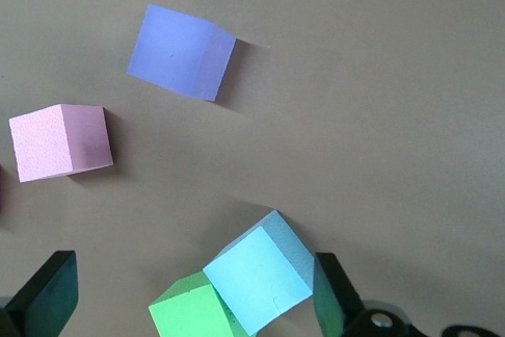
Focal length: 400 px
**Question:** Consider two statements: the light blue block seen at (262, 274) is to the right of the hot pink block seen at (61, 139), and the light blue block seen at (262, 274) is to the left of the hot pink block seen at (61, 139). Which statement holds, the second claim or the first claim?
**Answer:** The first claim

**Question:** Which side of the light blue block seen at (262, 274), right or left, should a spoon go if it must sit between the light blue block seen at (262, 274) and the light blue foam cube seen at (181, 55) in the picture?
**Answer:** Left

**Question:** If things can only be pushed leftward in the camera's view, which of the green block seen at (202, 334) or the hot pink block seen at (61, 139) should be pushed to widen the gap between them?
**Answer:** The hot pink block

